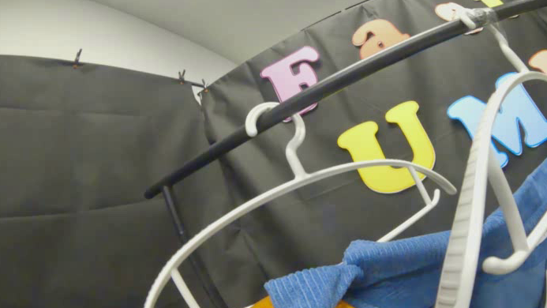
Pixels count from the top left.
Which has the lower depth value, the spot at [91, 151] or the black rail @ [345, 79]?
black rail @ [345, 79]
whats closer to the camera the spot at [354, 296] or the spot at [248, 129]
spot at [354, 296]
What distance separates the spot at [211, 243] from the black rail @ [345, 79]? [centimetres] Digits only.
83.9
distance from the spot at [91, 151] to the spot at [354, 296]? [centimetres] Digits only.
88.0
